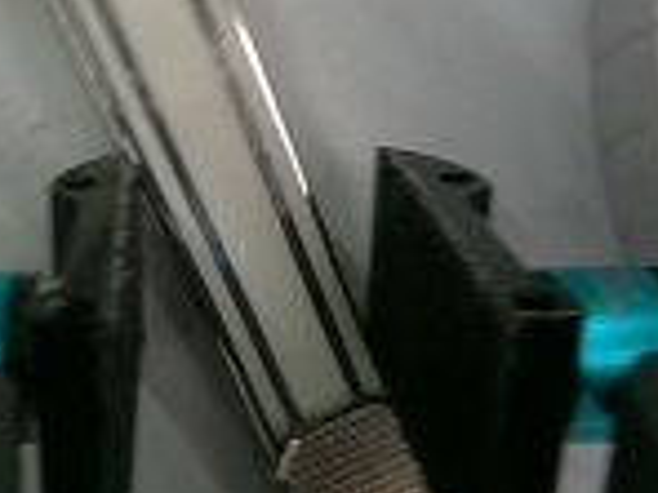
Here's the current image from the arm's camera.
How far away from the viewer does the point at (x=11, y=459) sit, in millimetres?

60 mm.

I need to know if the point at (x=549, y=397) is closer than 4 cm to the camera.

No.

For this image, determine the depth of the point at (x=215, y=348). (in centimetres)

10.9 cm.

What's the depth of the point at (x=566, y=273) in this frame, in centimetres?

8.4 cm.

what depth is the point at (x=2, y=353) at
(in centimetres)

7.3 cm.

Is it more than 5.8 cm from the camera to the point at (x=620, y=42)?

Yes.

